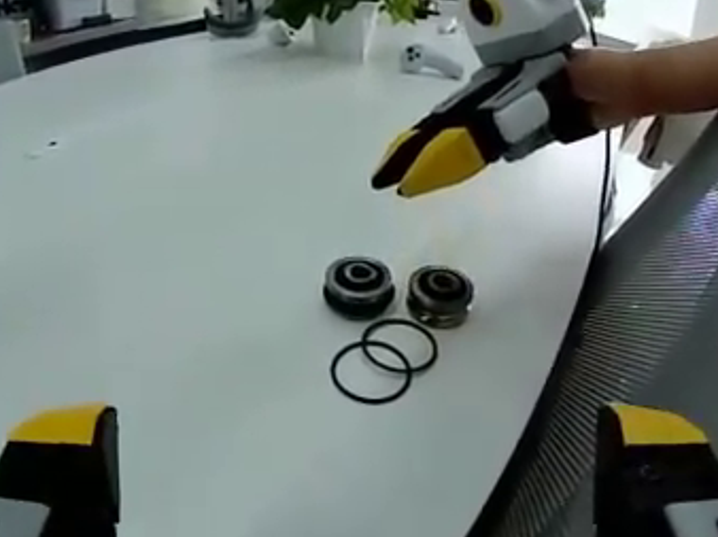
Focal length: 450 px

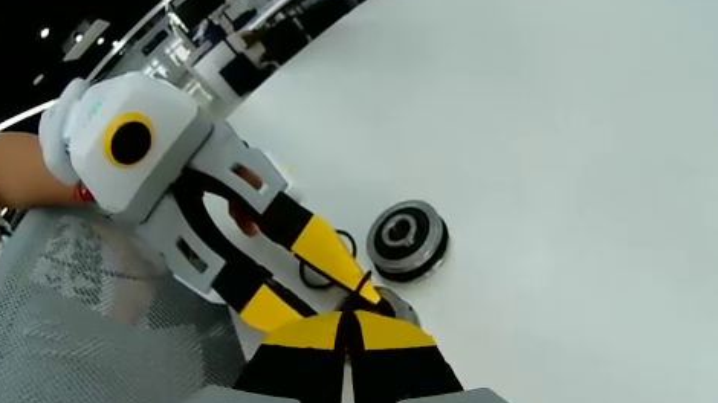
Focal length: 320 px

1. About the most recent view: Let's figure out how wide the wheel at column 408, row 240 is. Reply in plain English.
Roughly 4.2 cm.
